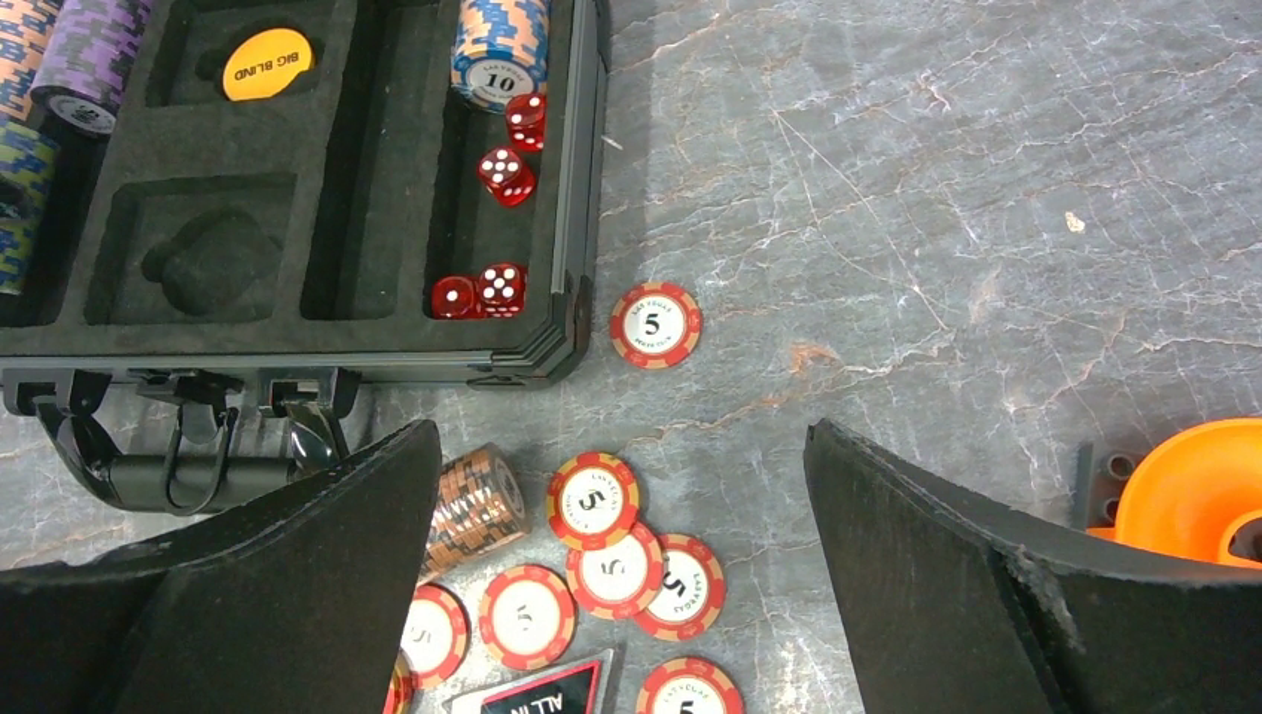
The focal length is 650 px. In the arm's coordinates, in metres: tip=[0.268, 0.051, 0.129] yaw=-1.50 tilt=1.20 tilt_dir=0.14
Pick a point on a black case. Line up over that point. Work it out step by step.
Black case: pixel (277, 216)
Going straight down, the gripper lands at: (671, 487)
Error right in the picture ≈ -0.167 m
Error up in the picture ≈ 0.115 m
Picture right, in the arm's axes = (cos(yaw), sin(yaw)) = (cos(-1.50), sin(-1.50)) = (0.071, -0.997)
Picture up, in the arm's axes = (-sin(yaw), cos(yaw)) = (0.997, 0.071)
Move = error right * picture right + error up * picture up = -0.167 * (0.071, -0.997) + 0.115 * (0.997, 0.071) = (0.103, 0.175) m
New position = tip + move = (0.268, 0.051) + (0.103, 0.175) = (0.371, 0.226) m
Distance to move = sqrt(0.103^2 + 0.175^2) = 0.203 m
Lined up already (within 0.02 m)? 0.203 >= 0.02, so no
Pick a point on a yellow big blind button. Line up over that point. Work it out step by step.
Yellow big blind button: pixel (274, 55)
Going straight down, the gripper lands at: (671, 487)
Error right in the picture ≈ -0.192 m
Error up in the picture ≈ 0.210 m
Picture right, in the arm's axes = (cos(yaw), sin(yaw)) = (cos(-1.50), sin(-1.50)) = (0.071, -0.997)
Picture up, in the arm's axes = (-sin(yaw), cos(yaw)) = (0.997, 0.071)
Move = error right * picture right + error up * picture up = -0.192 * (0.071, -0.997) + 0.210 * (0.997, 0.071) = (0.196, 0.206) m
New position = tip + move = (0.268, 0.051) + (0.196, 0.206) = (0.464, 0.257) m
Distance to move = sqrt(0.196^2 + 0.206^2) = 0.284 m
Lined up already (within 0.02 m)? 0.284 >= 0.02, so no
